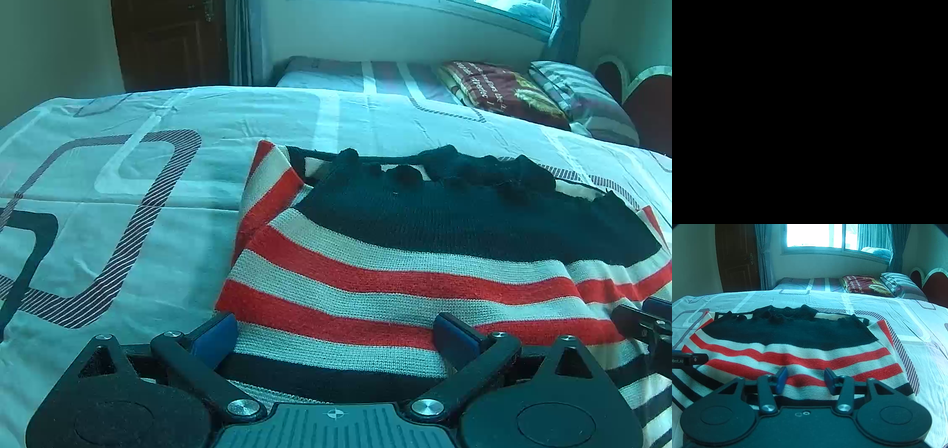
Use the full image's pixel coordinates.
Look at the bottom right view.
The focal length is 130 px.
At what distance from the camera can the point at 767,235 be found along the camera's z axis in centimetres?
120.5

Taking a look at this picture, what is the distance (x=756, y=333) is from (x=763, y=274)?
1735 millimetres

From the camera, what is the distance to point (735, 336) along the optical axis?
0.215 meters

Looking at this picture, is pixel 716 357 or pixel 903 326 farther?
pixel 903 326

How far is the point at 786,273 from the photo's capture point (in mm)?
1671

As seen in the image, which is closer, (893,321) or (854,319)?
(854,319)

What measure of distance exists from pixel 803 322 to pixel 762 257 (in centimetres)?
173.4

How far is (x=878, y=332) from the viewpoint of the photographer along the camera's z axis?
220mm

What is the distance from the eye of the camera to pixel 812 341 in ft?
0.669

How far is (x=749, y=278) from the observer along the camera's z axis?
174.4cm

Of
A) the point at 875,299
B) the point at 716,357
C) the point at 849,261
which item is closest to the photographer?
the point at 716,357

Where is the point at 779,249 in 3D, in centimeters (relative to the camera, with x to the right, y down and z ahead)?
(-40.1, -130.3, 145.2)

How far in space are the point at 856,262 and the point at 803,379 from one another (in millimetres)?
1888

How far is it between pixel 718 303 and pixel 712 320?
0.183m

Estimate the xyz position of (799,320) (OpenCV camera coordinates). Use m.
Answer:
(-0.016, -0.042, 0.262)

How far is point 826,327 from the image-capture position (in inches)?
9.56

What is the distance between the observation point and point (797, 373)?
0.147m
